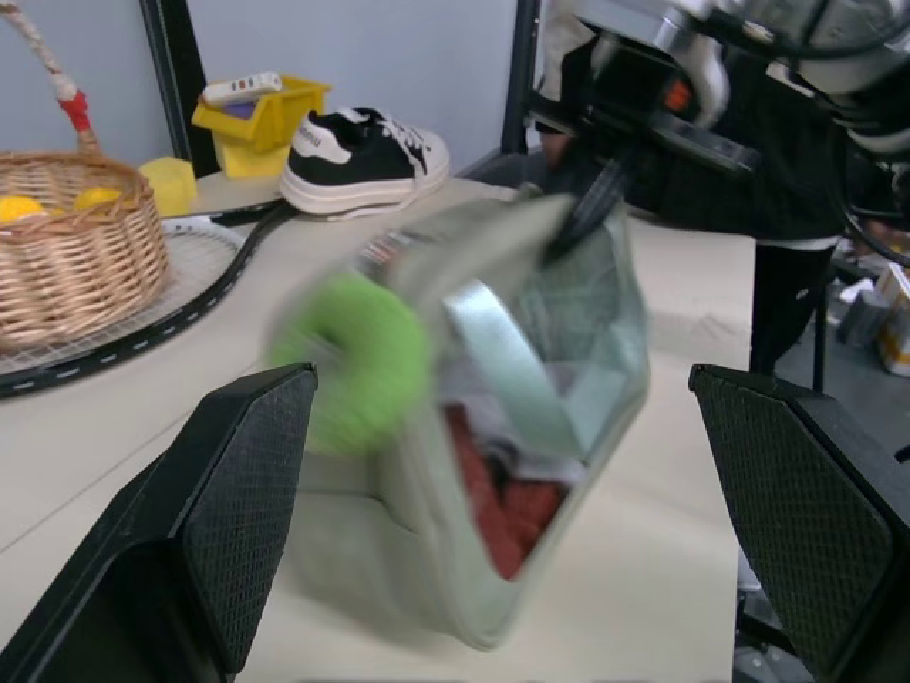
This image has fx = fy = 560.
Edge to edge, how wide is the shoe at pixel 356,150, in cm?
13.6 cm

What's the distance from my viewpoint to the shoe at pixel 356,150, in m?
0.672 m

